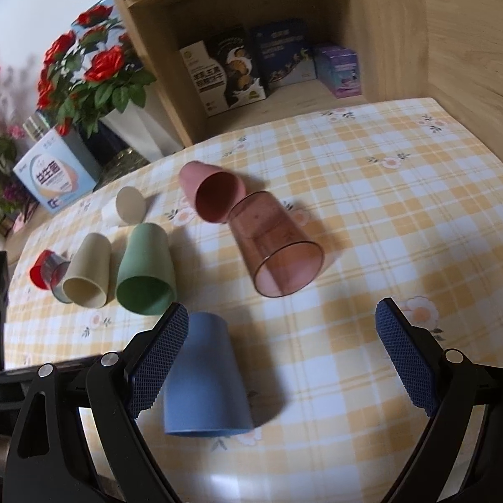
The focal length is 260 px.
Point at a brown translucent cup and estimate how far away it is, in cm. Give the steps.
Pixel: (282, 261)
Edge pixels: (257, 192), (297, 290)
Span in pixels = sqrt((297 - 257)^2 + (290 - 192)^2) = 106 px
Actual span ≈ 10.8 cm
Distance = focal length * actual span / span in pixels = 260 * 10.8 / 106 = 26.5 cm
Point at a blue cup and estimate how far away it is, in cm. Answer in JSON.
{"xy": [206, 402], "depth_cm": 14.6}
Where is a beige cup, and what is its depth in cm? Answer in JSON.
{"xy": [88, 274], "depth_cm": 27.0}
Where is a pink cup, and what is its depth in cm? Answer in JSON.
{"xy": [213, 189], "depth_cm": 36.0}
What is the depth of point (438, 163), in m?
0.320
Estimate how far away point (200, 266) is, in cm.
30.6
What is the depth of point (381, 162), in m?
0.344
